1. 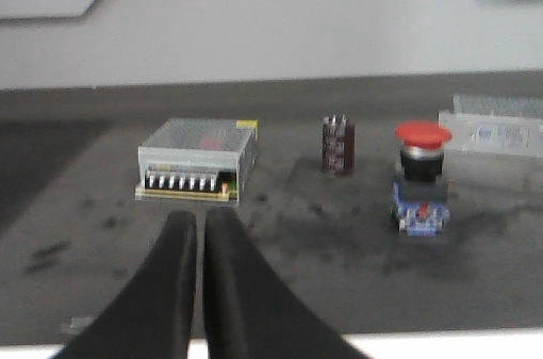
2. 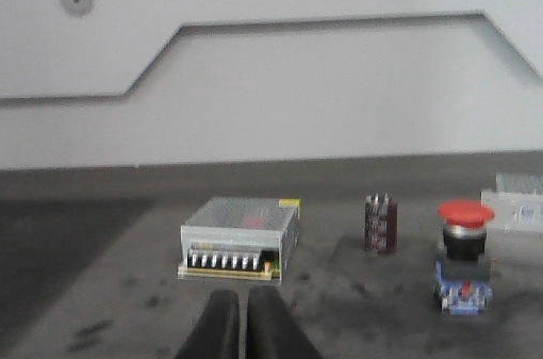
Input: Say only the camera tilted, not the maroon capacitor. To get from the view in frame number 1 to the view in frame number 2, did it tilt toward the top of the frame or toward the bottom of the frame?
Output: Toward the top of the frame
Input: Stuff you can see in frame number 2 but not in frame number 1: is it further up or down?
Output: Up
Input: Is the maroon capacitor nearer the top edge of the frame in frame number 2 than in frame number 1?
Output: No
